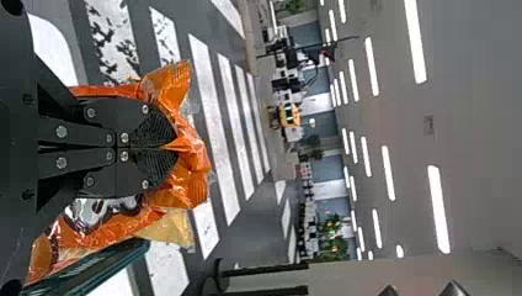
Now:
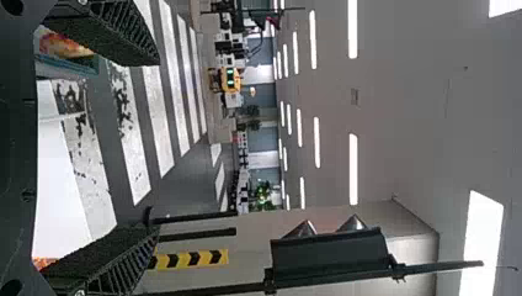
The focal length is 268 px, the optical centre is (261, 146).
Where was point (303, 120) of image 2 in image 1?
[369, 148]
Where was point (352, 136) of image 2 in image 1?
[432, 168]
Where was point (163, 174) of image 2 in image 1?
[229, 222]
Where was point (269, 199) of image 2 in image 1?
[339, 233]
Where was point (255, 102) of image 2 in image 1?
[315, 132]
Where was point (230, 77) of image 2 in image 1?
[289, 113]
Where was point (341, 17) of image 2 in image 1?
[402, 41]
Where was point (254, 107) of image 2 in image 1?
[314, 138]
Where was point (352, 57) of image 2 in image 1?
[420, 82]
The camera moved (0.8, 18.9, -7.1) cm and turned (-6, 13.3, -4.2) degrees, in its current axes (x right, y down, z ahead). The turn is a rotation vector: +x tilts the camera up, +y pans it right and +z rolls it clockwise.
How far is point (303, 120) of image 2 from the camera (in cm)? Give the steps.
Same point in image 1: (369, 148)
Lens distortion: small
Corrected for the turn = (369, 148) rotated by (6, -13.3, 4.2) degrees = (303, 126)
Shift in y = 126 − 120 = 6 px, too small to triangulate
Depth ≈ 796.8 cm
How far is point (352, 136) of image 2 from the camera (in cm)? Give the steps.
Same point in image 1: (432, 168)
Lens distortion: small
Corrected for the turn = (432, 168) rotated by (6, -13.3, 4.2) degrees = (353, 148)
Shift in y = 148 − 136 = 12 px
Pixels from centre = 148 − 146 = 2 px
Depth = (focal length × move down − pixels from centre × move ahead) ÷ shift = (268 × 18.9 − 2 × (-7.1)) ÷ 12 = (5065.2 − (-14.2)) ÷ 12 = 5079.4 ÷ 12 = 423.3 cm
